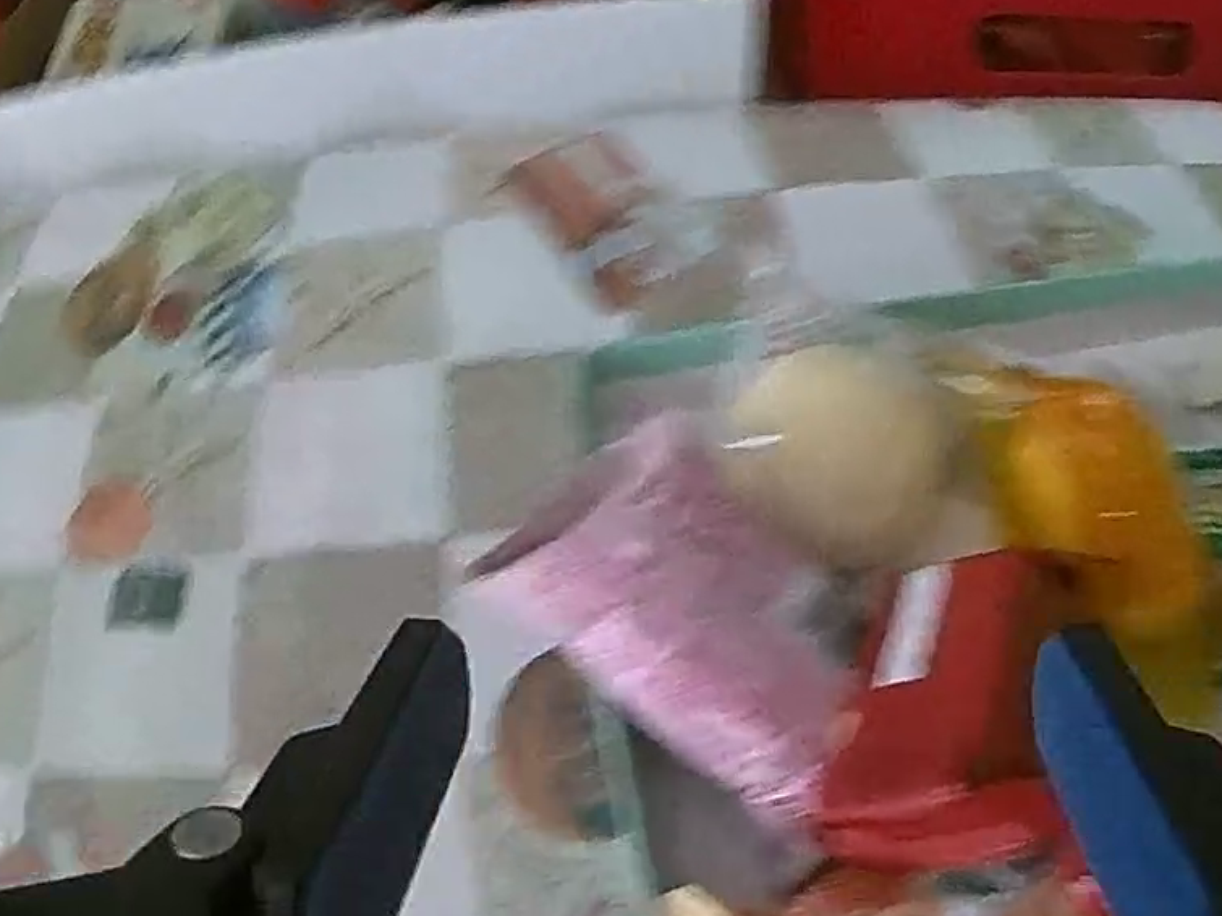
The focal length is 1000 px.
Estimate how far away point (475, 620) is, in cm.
25.1
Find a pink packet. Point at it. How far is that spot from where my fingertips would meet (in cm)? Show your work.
Where the fingertips would meet: at (743, 639), depth ≈ 13.1 cm
Pink packet: at (670, 612), depth ≈ 19.7 cm
Forward = object depth - fingertip depth = 19.7 - 13.1 = 6.6 cm
Right of the fingertips ≈ -1.5 cm
Down from the fingertips ≈ 1.2 cm
Straight-line distance = √(forward² + right² + down²) = √(6.6² + (-1.5)² + 1.2²) = 6.9 cm
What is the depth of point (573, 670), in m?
0.24
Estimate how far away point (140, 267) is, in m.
0.33
